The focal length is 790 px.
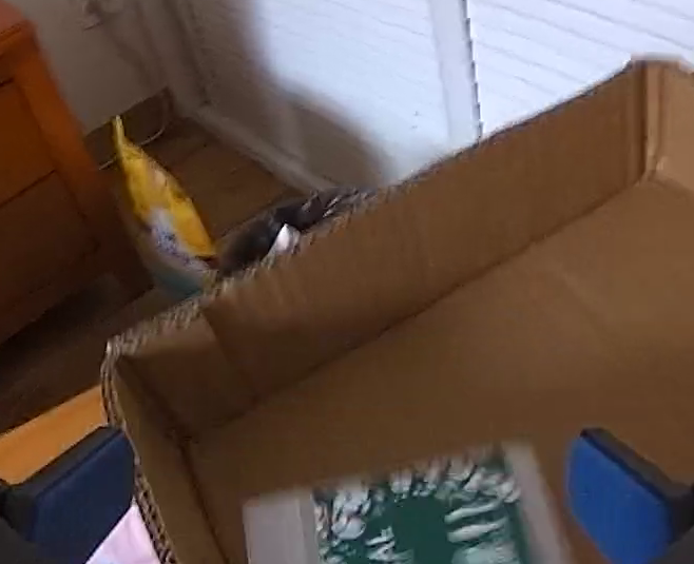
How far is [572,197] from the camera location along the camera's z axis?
0.327 meters

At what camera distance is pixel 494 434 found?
27.3cm

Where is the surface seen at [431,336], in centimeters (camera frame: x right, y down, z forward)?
(3.4, 2.2, 31.0)

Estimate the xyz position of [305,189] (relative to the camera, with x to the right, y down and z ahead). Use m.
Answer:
(-0.072, -0.159, 1.338)

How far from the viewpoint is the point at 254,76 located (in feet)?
4.302

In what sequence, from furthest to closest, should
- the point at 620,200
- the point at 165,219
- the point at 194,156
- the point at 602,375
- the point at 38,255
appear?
the point at 194,156 > the point at 38,255 > the point at 165,219 > the point at 620,200 > the point at 602,375

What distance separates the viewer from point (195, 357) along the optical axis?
273mm

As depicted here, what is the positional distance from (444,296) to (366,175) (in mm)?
891

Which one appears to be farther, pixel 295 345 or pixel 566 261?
pixel 566 261

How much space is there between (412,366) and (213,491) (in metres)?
0.090

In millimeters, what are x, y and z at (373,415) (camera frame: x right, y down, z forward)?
(10, 50, 289)

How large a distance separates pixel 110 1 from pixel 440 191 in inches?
48.89

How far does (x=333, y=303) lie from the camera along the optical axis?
0.293 metres

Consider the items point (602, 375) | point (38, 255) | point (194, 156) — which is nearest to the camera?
point (602, 375)

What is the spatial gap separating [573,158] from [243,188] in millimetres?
1110

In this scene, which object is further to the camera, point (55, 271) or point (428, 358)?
point (55, 271)

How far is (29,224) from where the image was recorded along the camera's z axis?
1.014 metres

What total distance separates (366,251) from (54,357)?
972mm

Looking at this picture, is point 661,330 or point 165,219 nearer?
point 661,330

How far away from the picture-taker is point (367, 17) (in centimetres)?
91.8

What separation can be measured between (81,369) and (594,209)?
0.940 metres

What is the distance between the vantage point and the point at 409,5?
831 millimetres

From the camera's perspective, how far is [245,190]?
1381 mm
